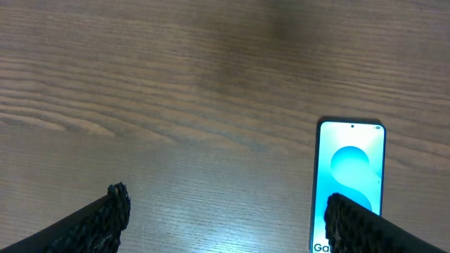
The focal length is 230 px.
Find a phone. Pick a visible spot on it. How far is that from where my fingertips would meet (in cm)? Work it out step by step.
Where the fingertips would meet: pixel (224, 207), depth ≈ 9.5 cm
Phone: pixel (350, 137), depth ≈ 25.7 cm
Ahead = object depth - fingertip depth = 25.7 - 9.5 = 16.2 cm
Right of the fingertips ≈ 14.1 cm
Down from the fingertips ≈ -2.2 cm
Distance = sqrt(ahead^2 + right^2 + down^2) = sqrt(16.2^2 + 14.1^2 + (-2.2)^2) = 21.6 cm
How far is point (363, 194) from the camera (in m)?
0.255
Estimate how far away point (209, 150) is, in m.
0.269
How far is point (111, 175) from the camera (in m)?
0.271
